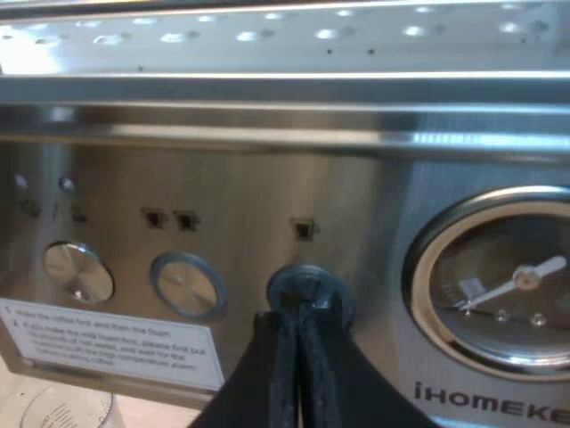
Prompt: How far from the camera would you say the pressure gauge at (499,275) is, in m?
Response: About 0.107 meters.

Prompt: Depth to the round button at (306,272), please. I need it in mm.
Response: Somewhere near 116 millimeters.

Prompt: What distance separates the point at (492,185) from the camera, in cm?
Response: About 9.5 centimeters from the camera.

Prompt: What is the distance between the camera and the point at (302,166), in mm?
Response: I'd say 102 millimeters.

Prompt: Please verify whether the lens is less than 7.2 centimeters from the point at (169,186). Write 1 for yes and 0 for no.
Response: 0

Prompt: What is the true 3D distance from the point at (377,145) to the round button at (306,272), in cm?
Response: Around 3.4 centimeters, point to point.

